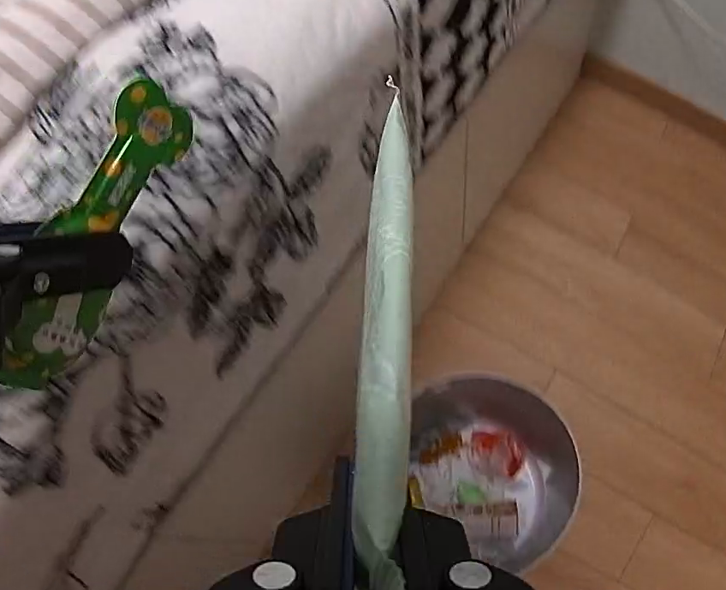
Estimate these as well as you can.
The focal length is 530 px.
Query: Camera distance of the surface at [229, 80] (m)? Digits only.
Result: 0.279
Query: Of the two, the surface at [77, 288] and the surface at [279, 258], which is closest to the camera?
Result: surface at [77, 288]
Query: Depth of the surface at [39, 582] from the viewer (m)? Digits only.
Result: 0.262
